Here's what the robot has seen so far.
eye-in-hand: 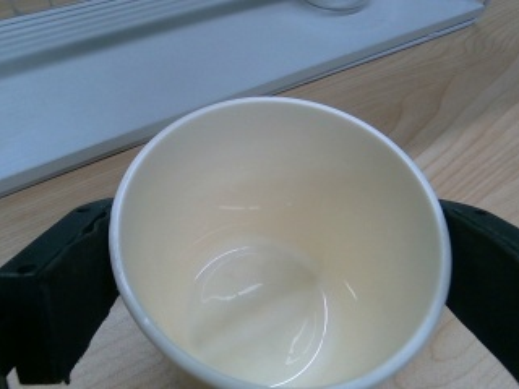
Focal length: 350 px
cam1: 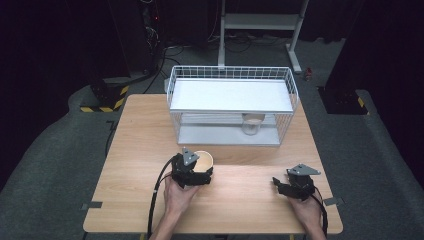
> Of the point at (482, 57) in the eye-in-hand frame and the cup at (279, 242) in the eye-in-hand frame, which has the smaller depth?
Should be the cup at (279, 242) in the eye-in-hand frame.
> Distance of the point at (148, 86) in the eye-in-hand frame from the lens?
About 8.6 in from the camera.
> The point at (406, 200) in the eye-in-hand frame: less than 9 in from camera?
yes
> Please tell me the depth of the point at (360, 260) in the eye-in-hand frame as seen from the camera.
That's 4.1 in.
